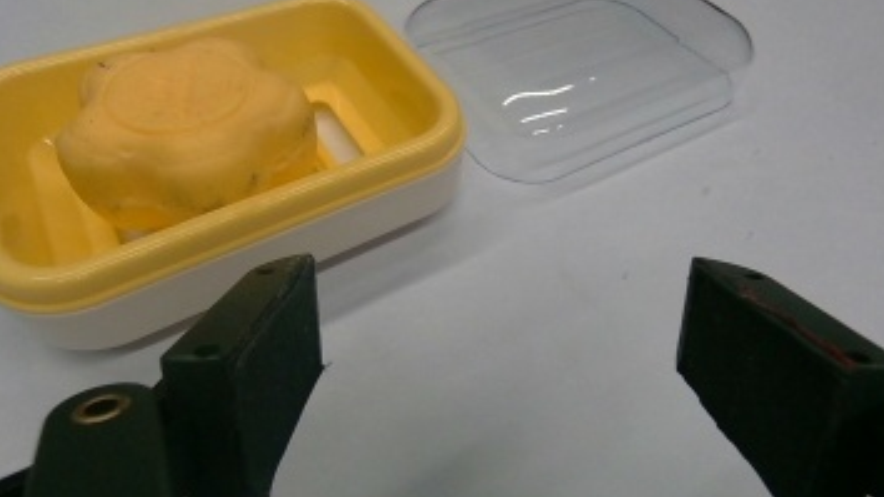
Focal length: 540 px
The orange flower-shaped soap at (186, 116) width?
I'd say 6.2 cm.
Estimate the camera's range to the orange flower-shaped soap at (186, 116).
Its depth is about 13.6 cm.
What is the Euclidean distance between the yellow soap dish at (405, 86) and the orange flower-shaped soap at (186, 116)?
Roughly 6.9 cm in a straight line.
